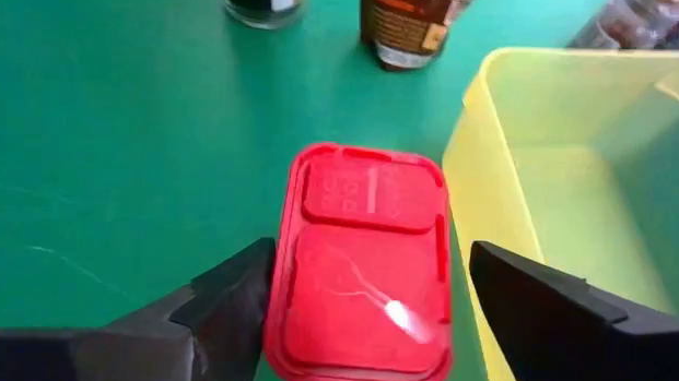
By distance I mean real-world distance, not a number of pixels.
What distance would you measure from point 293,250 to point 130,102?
0.175m

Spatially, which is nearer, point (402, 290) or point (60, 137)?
point (402, 290)

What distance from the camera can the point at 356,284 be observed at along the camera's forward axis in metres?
0.087

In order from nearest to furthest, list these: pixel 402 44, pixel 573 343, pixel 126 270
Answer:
pixel 573 343 → pixel 126 270 → pixel 402 44

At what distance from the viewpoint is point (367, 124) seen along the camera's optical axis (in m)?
0.217

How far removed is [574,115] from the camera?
19.3 centimetres

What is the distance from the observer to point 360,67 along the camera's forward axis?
235 mm

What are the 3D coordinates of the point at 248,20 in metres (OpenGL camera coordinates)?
(-0.058, 0.108, -0.227)

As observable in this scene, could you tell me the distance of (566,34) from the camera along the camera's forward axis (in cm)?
27.1

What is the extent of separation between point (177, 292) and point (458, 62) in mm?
235

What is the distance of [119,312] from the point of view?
165 mm

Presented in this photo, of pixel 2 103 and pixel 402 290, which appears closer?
pixel 402 290

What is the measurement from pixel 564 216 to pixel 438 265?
154 mm

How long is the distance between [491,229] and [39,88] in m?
0.253

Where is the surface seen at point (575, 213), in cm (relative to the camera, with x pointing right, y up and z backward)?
(13.8, -1.3, -20.5)

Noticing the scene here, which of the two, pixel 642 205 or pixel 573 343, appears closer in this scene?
pixel 573 343

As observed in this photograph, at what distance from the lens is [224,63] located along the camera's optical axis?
0.225 metres

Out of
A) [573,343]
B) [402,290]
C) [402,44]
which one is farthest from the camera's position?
[402,44]

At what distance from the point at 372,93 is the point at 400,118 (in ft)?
0.081

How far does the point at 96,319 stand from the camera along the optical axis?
0.536ft

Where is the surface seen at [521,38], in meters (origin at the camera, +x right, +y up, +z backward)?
(0.136, 0.114, -0.263)

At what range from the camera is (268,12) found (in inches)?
8.60

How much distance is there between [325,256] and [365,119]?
0.144m
